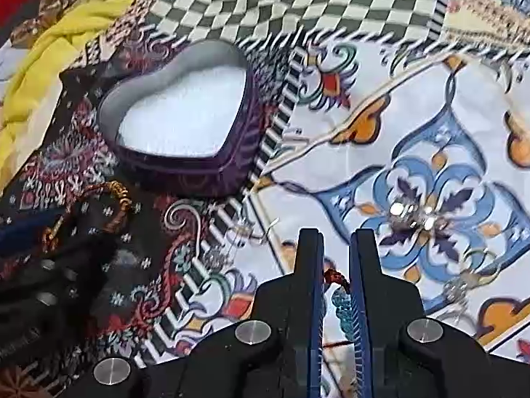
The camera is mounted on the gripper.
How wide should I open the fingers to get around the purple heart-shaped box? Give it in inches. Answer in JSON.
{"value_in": 3.4}
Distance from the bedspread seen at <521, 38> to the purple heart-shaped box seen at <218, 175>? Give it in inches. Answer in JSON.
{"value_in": 7.8}
